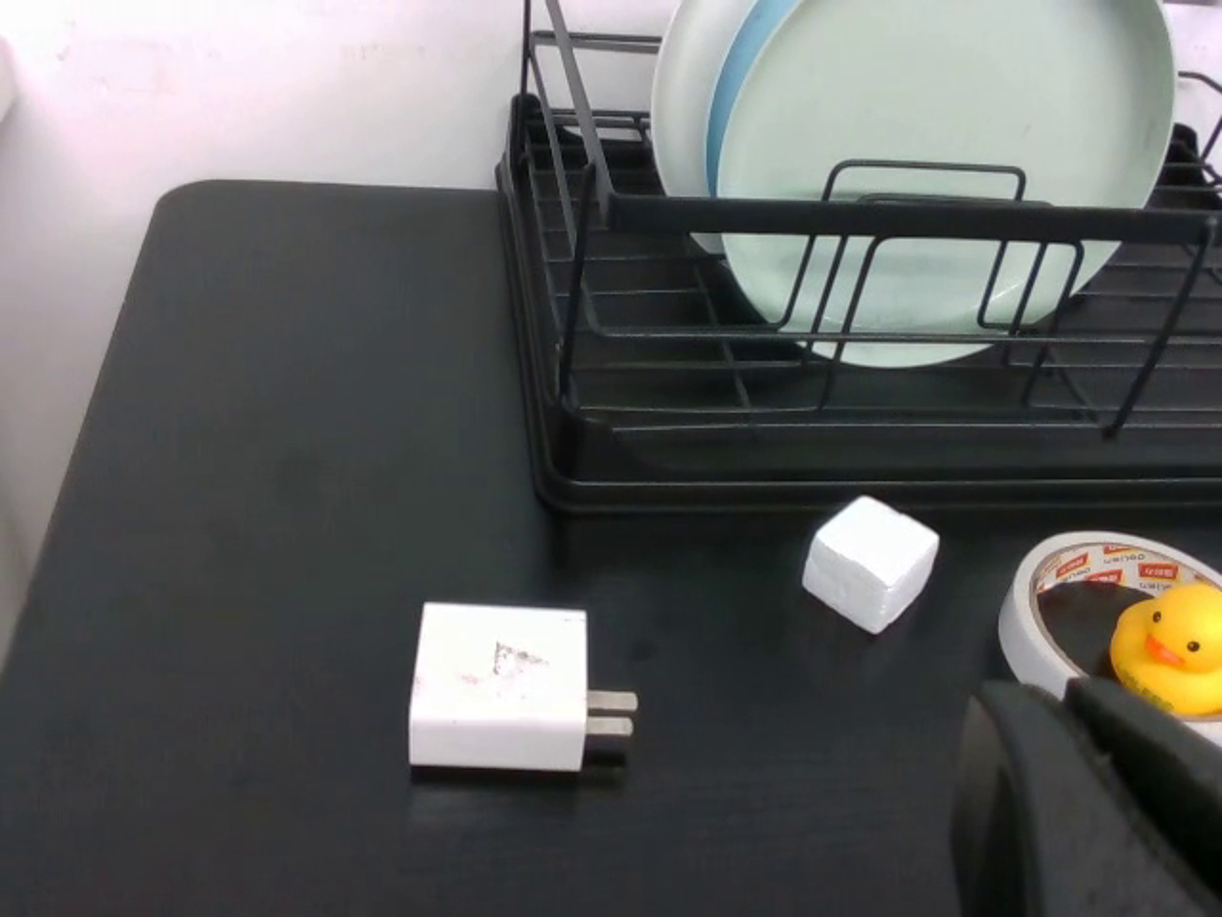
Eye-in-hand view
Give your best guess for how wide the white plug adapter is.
Approx. 5.0 centimetres

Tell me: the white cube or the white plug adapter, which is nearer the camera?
The white plug adapter

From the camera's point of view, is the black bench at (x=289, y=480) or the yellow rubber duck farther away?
The black bench

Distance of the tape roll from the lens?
Approx. 44.0 centimetres

